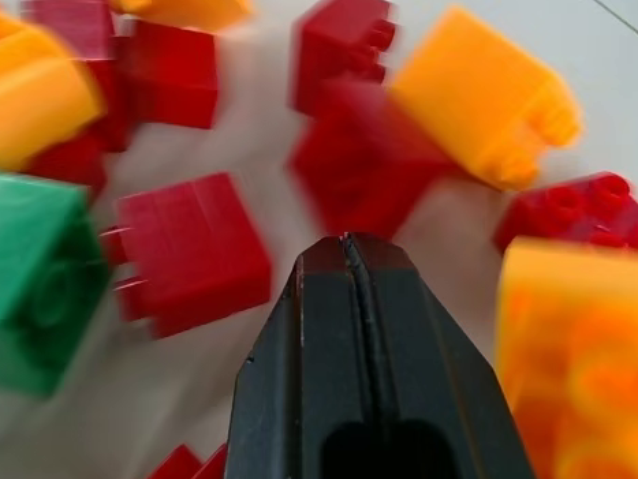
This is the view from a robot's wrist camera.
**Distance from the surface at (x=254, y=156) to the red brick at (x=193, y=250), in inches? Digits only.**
2

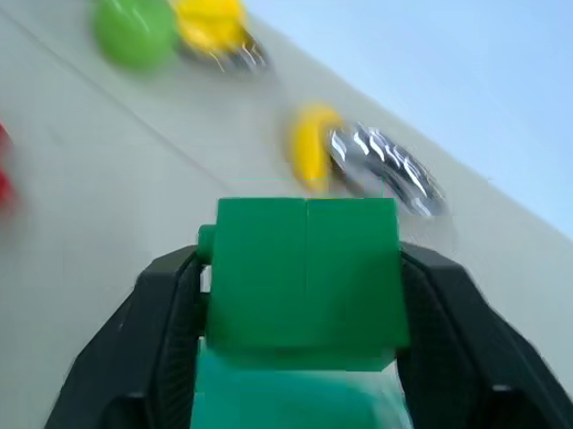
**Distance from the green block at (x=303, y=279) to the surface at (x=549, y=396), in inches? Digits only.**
2

